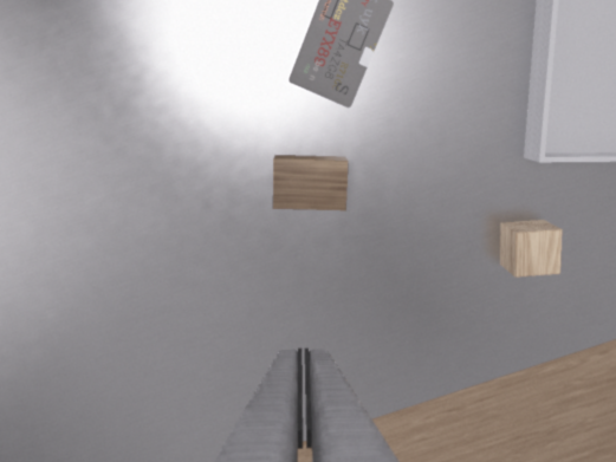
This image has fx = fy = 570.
What's the camera's distance to the block @ [310, 182] (cm)?
Answer: 43.1cm.
Which object, the tray @ [614, 58] or the surface at [34, 416], has more distance to the camera?
Answer: The surface at [34, 416].
From the viewpoint of this shot, is the surface at [189, 232] under 100cm away? Return a boolean.
Answer: True
In this picture, how far from the camera is the surface at [86, 392] (cm)?
Answer: 50.2cm.
Is the surface at [478, 106] at less than 90cm from the camera? Return a boolean.
Answer: True
Is the card @ [339, 40] in excess of 78cm from the lens? Return a boolean.
Answer: False
